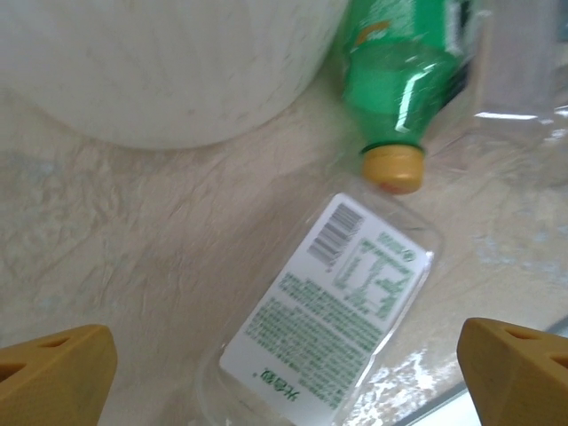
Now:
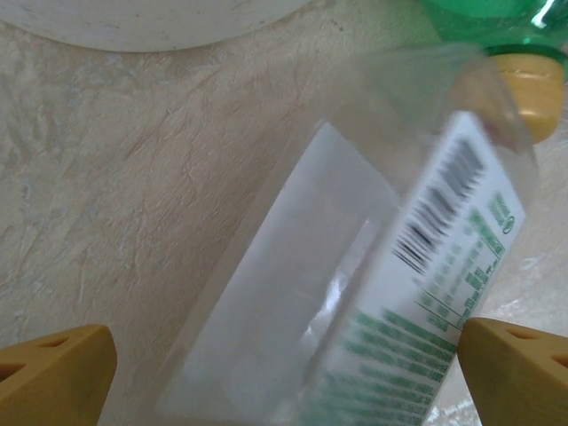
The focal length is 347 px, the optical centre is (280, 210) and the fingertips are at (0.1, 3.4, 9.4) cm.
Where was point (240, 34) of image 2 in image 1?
[239, 134]
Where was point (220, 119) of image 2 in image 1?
[229, 188]
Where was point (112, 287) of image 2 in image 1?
[164, 302]
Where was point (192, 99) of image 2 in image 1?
[210, 176]
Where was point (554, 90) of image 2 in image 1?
[414, 163]
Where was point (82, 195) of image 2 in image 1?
[142, 243]
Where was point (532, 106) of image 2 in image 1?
[402, 173]
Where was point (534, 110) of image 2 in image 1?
[404, 174]
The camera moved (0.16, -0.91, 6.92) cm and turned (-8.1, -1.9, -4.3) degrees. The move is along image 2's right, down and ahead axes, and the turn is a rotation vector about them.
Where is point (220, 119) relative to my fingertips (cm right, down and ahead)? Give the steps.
Match in image 1: (229, 188)
Lens distortion: small
Without the rotation = (229, 188) rotated by (8.1, 1.9, 4.3) degrees = (243, 135)
Parallax in x = 243 - 220 = 23 px
Pixels from centre = 243 - 280 = -37 px
Depth = (focal length × move right - pixels from centre × move ahead) / parallax = (347 × 0.16 - (-37) × 6.92) / 23 = (55.52 - (-256.04)) / 23 = 311.56 / 23 = 13.5 cm
Right of the camera = (x - centre x) × depth / focal length = (220 - 280) × 13.5 / 347 = -2.3 cm
Down from the camera = (y - centre y) × depth / focal length = (119 - 210) × 13.5 / 347 = -3.5 cm
From the fingertips = (right, down, depth) - fingertips = (-2.3, -3.5, 13.5) - (0.1, 3.4, 9.4) = (-2.4, -6.9, 4.1) cm
Between the fingers? no
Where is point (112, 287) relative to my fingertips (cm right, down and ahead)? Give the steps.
Match in image 1: (164, 302)
Lens distortion: small
Without the rotation = (164, 302) rotated by (8.1, 1.9, 4.3) degrees = (175, 242)
Parallax in x = 175 - 112 = 63 px
Pixels from centre = 175 - 280 = -105 px
Depth = (focal length × move right - pixels from centre × move ahead) / parallax = (347 × 0.16 - (-105) × 6.92) / 63 = (55.52 - (-726.6)) / 63 = 782.12 / 63 = 12.4 cm
Right of the camera = (x - centre x) × depth / focal length = (112 - 280) × 12.4 / 347 = -6.0 cm
Down from the camera = (y - centre y) × depth / focal length = (287 - 210) × 12.4 / 347 = 2.8 cm
From the fingertips = (right, down, depth) - fingertips = (-6.0, 2.8, 12.4) - (0.1, 3.4, 9.4) = (-6.1, -0.6, 3.0) cm
Between the fingers? no
